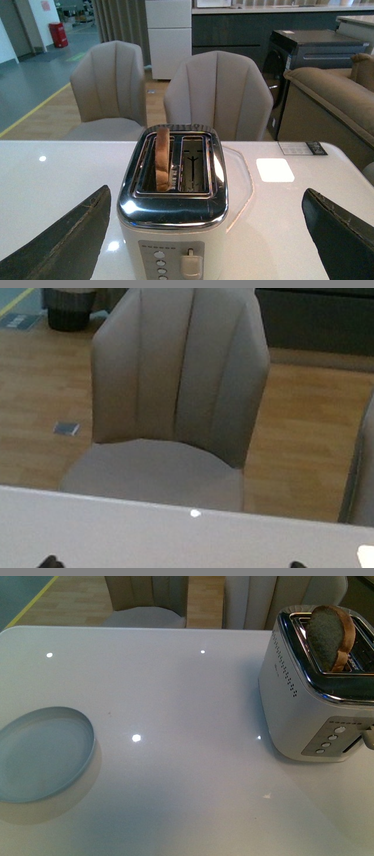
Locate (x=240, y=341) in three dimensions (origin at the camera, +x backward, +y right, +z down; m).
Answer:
(-1.197, 0.117, -0.191)

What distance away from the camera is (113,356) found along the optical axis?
4.034 feet

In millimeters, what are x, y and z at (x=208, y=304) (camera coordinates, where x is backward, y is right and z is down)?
(-1206, 45, -278)

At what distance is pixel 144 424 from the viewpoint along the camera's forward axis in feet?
4.366

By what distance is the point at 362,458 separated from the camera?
105.6 cm

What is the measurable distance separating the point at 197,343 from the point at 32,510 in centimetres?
64.2

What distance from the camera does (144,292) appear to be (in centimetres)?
120.6

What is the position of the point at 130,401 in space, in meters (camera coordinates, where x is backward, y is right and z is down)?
(-1.293, -0.142, -0.065)

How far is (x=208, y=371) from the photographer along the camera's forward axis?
1255 millimetres

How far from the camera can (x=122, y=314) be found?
1206 mm

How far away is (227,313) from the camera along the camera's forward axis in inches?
47.39

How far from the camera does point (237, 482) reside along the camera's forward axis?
4.189 ft

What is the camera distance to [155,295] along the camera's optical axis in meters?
1.210
